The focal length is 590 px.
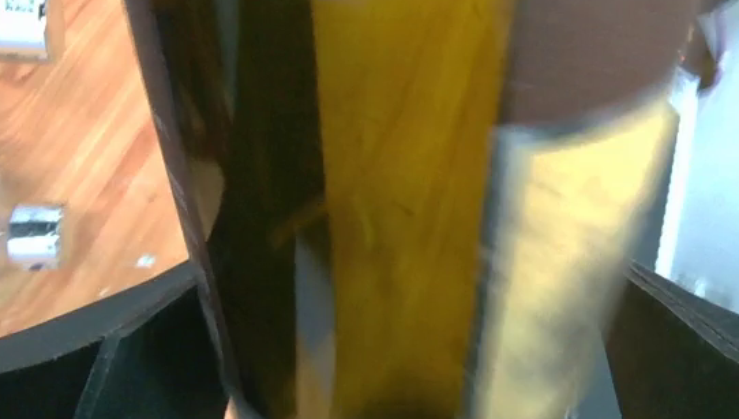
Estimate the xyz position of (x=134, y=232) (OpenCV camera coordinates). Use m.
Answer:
(-0.148, 0.014, 0.389)

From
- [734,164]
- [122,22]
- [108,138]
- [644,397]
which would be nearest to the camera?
[644,397]

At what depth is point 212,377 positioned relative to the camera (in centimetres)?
12.5

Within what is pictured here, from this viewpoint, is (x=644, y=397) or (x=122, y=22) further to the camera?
(x=122, y=22)

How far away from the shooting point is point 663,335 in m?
0.099

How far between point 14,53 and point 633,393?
0.270 metres

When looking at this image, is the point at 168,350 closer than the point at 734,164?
Yes

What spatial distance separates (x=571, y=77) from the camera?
0.189 ft

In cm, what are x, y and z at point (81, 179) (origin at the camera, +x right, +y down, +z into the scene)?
(-18.3, -2.0, 39.3)

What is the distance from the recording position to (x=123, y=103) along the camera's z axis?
1.360 ft

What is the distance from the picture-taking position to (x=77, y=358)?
8.0cm

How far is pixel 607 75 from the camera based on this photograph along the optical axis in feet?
0.192

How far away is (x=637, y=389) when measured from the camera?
0.371 feet

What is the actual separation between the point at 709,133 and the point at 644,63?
55.4 cm

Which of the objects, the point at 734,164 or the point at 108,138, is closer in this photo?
the point at 108,138

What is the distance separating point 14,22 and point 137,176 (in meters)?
0.158

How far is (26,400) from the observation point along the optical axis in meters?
0.071

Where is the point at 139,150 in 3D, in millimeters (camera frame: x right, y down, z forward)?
(-152, -40, 407)

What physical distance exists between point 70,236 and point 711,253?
1.599 feet

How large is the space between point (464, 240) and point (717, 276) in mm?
501

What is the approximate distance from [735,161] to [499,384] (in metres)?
0.555

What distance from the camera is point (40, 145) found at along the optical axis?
1.293 ft

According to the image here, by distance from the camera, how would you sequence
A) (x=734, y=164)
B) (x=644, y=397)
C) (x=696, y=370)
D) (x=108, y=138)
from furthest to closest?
(x=734, y=164), (x=108, y=138), (x=644, y=397), (x=696, y=370)
